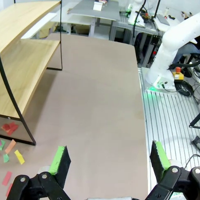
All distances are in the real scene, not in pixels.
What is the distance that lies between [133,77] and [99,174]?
513 mm

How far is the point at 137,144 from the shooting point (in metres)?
0.52

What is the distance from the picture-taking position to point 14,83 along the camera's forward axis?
1.361 feet

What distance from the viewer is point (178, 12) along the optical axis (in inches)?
97.74

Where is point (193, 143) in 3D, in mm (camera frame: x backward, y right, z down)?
(-705, 523, 238)

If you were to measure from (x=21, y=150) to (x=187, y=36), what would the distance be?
35.22 inches

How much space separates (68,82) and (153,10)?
2.42 m

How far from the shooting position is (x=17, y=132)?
480mm

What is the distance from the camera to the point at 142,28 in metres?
1.75

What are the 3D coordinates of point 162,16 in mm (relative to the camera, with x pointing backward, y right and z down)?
(-2067, 1011, -1370)

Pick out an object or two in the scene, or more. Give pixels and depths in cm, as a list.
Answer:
- scraps [6,156]: 41.3 cm
- shelf [14,70]: 45.4 cm

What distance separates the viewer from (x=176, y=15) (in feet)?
8.29

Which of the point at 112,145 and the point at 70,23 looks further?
the point at 70,23

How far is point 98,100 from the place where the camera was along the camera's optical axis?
630 millimetres

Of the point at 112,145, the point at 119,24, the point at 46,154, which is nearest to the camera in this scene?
the point at 46,154

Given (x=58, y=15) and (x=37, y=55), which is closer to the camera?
(x=37, y=55)

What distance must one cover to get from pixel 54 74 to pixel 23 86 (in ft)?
0.99

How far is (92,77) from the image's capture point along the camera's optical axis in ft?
2.37
